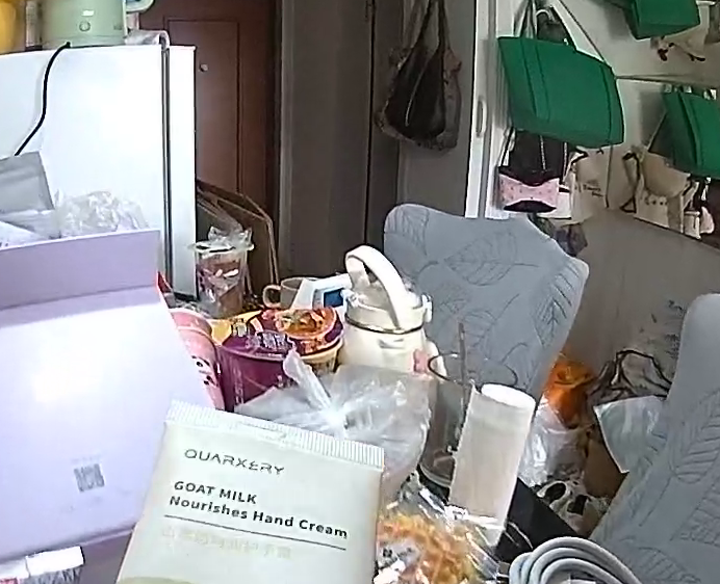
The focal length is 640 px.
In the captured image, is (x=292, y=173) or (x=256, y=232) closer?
(x=256, y=232)

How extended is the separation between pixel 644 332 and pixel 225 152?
109.77 inches

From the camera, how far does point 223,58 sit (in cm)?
377.7

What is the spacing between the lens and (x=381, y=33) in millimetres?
3116

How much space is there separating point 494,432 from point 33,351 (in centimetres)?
36.4

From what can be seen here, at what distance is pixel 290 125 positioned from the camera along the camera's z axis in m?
3.89

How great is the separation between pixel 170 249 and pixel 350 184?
95.03 inches

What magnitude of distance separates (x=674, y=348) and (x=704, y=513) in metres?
1.51

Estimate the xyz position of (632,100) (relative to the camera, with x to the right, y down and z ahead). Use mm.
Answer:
(1084, -797, 2298)

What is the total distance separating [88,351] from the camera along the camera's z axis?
468 mm

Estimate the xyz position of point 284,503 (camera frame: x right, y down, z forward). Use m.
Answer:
(-0.015, 0.043, 0.124)

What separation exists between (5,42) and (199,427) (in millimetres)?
1059

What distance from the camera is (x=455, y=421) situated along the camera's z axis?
60.1 cm

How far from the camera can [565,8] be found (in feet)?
6.84

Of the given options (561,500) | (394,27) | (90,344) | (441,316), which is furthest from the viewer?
(394,27)

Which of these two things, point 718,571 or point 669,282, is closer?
point 718,571

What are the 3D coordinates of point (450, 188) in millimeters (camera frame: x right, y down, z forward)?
(327, -376, 2268)

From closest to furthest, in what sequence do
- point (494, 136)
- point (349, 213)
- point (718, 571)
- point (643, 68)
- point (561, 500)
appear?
point (718, 571) → point (561, 500) → point (494, 136) → point (643, 68) → point (349, 213)

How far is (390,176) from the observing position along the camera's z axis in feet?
10.32

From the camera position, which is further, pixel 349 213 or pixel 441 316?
pixel 349 213

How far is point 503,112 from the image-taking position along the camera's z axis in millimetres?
2054

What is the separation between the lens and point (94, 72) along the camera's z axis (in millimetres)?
968

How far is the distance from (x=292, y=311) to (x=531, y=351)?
0.30 m
